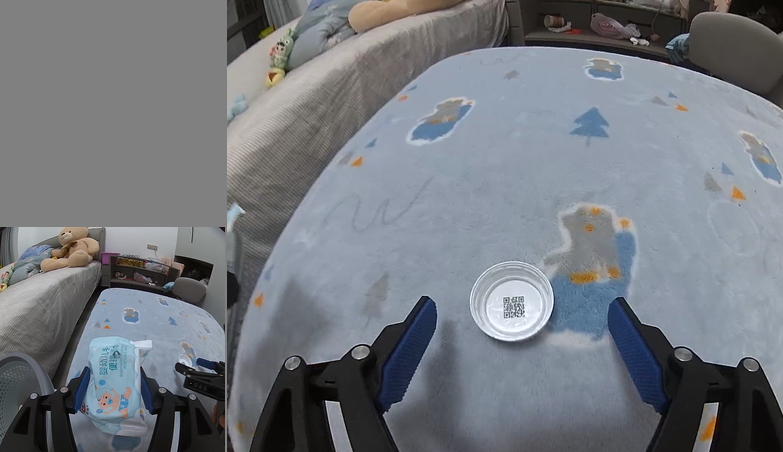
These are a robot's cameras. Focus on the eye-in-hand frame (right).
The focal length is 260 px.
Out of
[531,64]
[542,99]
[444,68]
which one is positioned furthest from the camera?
[444,68]

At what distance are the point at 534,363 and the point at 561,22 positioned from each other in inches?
53.47

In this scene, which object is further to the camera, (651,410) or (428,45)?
(428,45)

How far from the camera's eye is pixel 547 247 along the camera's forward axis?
147mm

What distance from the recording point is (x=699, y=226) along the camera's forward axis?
0.138 m

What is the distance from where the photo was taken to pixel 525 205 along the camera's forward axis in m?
0.168

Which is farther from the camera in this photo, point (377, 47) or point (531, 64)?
point (377, 47)

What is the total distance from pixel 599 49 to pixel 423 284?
3.673ft

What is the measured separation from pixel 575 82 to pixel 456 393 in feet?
1.030

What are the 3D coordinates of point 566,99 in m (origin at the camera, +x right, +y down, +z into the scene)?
(0.062, -0.132, 0.244)

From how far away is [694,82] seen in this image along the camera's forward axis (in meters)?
0.267

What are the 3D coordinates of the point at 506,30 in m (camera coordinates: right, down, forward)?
(-0.013, -1.011, 1.091)

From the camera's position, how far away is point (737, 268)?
0.379ft

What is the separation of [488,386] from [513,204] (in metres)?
0.110

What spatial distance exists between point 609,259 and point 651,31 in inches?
53.72

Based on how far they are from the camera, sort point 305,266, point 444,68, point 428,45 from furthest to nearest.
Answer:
point 428,45, point 444,68, point 305,266

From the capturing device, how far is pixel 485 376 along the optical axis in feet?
0.361

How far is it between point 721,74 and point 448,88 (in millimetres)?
748

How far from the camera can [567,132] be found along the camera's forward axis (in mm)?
208

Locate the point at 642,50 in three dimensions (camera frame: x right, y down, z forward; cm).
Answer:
(52.2, -69.6, 75.3)

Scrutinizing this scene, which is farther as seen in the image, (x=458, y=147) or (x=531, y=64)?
(x=531, y=64)

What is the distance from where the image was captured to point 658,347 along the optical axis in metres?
0.070

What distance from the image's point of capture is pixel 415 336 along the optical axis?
3.65 inches
